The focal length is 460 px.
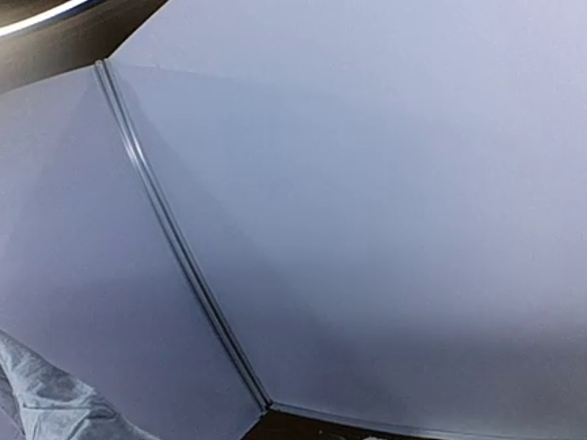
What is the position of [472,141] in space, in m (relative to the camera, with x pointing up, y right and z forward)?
(0.100, 0.225, 0.547)

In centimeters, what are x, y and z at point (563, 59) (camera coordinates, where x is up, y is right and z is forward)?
(18.3, 29.7, 43.1)

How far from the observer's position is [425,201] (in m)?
0.627

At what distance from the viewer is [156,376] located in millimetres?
970

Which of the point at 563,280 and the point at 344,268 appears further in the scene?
the point at 344,268

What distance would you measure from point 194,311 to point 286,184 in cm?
46.5

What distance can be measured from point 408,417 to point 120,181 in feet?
2.590

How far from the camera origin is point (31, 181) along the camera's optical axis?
82.6 centimetres

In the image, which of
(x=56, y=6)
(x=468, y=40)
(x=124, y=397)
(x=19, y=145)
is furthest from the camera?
(x=56, y=6)

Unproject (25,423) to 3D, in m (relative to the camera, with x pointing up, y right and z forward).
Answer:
(-0.165, -0.227, 0.315)

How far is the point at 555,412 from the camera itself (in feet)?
2.042

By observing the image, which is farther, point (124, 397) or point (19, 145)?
point (124, 397)

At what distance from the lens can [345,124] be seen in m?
0.658

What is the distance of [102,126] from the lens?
0.960m

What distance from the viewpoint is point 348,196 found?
2.328 ft

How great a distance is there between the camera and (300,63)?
25.99 inches

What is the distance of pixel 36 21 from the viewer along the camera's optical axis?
7.315ft

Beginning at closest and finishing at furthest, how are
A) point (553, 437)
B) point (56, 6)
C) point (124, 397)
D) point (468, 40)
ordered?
point (468, 40) < point (553, 437) < point (124, 397) < point (56, 6)

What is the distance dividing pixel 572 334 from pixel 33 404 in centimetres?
65.7

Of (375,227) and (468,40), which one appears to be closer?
(468,40)

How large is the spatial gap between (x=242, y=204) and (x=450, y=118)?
448 mm

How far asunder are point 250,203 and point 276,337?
12.79 inches

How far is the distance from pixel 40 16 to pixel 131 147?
1942 mm
